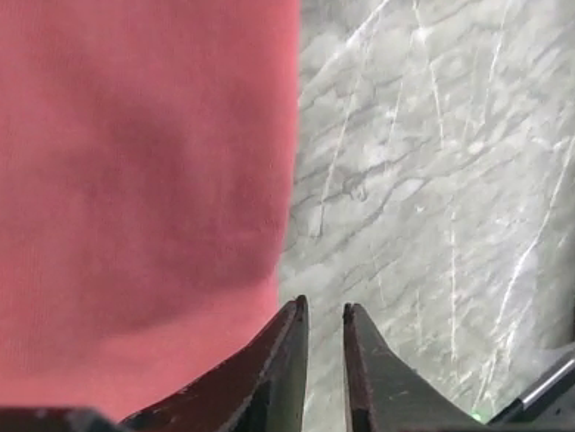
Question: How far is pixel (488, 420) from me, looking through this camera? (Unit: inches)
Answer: 13.3 in

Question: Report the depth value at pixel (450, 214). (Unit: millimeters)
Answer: 236 mm

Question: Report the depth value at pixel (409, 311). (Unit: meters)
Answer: 0.245 m

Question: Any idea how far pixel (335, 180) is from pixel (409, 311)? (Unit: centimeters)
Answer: 8.4 cm

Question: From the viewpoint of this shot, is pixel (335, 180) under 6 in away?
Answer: No

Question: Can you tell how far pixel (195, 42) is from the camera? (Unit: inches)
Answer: 5.8 in

